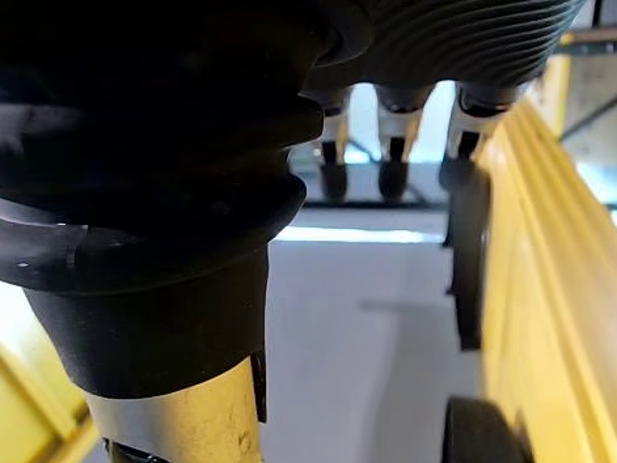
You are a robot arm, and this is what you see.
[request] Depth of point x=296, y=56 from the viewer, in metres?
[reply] Around 0.066 m
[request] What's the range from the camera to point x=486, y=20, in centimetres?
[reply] Around 8.5 cm
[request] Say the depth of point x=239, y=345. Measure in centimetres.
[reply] Around 9.3 cm
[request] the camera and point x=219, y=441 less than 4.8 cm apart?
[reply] No
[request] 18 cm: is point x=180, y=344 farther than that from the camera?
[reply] No
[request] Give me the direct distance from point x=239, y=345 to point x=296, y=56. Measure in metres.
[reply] Around 0.064 m
